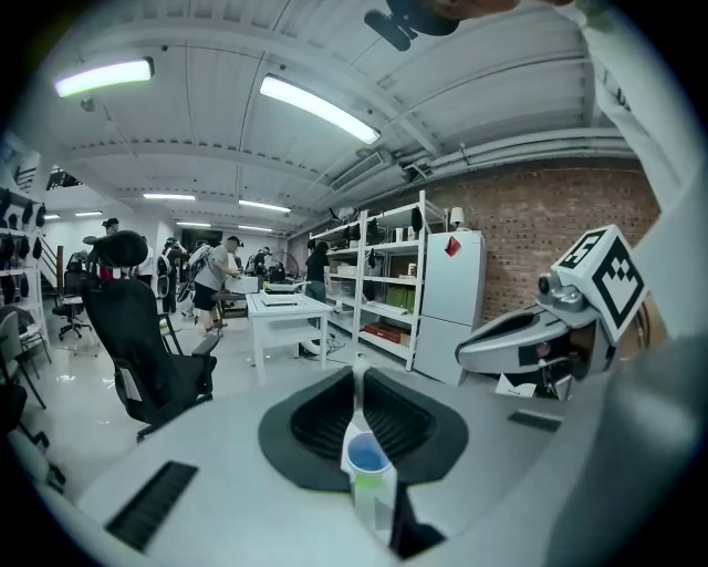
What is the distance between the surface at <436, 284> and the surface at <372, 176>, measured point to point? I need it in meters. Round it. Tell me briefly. 1.9 metres or so.
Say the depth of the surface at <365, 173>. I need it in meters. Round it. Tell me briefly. It's 2.2 metres away.
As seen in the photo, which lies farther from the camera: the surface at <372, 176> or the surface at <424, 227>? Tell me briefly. That's the surface at <372, 176>.
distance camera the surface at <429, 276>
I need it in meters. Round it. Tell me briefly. The surface at <429, 276> sits about 1.6 metres away.
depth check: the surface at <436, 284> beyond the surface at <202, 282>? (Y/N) N
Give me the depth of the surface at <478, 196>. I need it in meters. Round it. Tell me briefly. Maybe 1.7 metres.
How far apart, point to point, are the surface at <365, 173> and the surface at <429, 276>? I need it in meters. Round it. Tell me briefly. About 1.8 metres.
